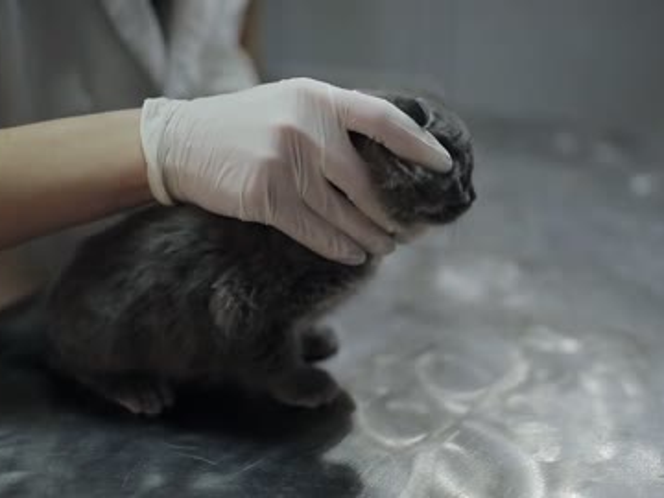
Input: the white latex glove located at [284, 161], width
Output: 8.6 centimeters
